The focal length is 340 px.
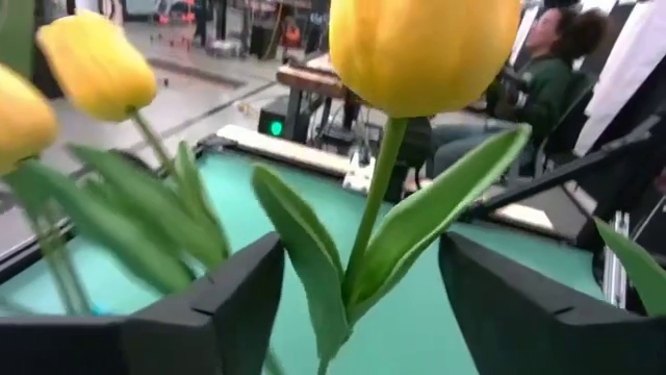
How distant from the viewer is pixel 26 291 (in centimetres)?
33.6

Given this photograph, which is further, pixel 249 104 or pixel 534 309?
pixel 249 104

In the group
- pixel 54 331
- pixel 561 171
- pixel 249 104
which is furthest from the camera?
pixel 249 104

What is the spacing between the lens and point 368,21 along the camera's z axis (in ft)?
0.236

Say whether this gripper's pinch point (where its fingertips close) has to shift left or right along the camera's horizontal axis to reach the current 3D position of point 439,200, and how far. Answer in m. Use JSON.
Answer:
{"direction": "right", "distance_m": 0.024}

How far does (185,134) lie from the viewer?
2789 mm

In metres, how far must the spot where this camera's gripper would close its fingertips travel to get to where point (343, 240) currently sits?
0.411

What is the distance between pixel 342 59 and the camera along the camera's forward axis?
0.081 m

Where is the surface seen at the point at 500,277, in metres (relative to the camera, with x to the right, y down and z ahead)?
(0.036, 0.019, 0.073)

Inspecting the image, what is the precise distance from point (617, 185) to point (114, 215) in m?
0.682

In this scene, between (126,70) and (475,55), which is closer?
(475,55)

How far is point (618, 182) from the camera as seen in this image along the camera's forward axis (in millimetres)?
540

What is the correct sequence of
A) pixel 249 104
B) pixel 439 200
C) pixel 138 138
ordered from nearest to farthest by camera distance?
pixel 439 200 → pixel 138 138 → pixel 249 104

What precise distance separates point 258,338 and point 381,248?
5.1 cm

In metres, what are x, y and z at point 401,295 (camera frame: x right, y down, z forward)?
(0.087, 0.137, 0.441)

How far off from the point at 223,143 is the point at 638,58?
346.9 cm

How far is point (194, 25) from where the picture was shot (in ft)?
17.342

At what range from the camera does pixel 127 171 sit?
0.431ft

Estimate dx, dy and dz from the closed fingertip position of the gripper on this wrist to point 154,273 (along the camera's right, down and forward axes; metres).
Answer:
(-0.081, 0.013, 0.021)

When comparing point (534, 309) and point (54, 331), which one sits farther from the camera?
point (534, 309)

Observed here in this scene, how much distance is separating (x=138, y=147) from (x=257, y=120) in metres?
1.182

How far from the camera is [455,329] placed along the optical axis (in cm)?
40.8

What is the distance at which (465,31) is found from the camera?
70 mm

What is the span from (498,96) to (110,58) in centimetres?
179.3

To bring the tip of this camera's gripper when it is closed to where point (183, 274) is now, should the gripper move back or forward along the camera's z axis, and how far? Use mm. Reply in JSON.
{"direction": "forward", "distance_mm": 30}

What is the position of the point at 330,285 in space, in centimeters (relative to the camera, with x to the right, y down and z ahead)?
(-0.2, 3.1, 11.1)

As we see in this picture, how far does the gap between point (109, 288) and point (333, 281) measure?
14.04 inches
